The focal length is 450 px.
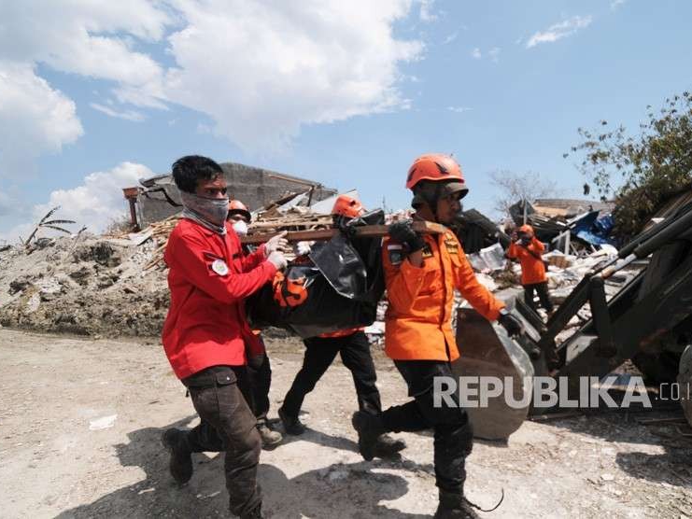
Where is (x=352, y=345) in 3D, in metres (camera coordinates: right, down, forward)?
(0.05, 0.66, 3.41)

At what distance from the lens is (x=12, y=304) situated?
11.4 metres

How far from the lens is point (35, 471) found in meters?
3.27

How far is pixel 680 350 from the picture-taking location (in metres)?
3.20

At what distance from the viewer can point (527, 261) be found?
24.7ft

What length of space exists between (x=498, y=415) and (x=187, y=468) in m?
2.12

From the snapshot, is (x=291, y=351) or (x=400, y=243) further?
(x=291, y=351)

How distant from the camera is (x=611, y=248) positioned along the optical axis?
39.9 ft

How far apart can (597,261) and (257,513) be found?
10.9 metres

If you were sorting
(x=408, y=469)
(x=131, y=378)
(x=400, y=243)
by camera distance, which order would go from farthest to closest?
(x=131, y=378) → (x=408, y=469) → (x=400, y=243)

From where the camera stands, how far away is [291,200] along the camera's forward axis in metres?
14.9

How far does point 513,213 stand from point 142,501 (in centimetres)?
1209

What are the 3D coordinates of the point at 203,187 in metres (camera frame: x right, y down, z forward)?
(-0.74, -0.37, 2.34)

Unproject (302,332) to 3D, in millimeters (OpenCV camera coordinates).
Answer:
(-255, 429, 2633)

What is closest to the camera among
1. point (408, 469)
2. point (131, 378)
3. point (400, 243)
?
point (400, 243)

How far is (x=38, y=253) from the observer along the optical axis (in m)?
15.0

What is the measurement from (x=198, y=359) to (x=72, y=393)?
12.2ft

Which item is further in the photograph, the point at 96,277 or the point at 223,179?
the point at 96,277

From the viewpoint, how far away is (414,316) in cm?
241

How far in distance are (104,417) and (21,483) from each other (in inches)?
42.4

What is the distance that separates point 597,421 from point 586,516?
1.29m

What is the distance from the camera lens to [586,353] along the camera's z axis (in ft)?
10.7
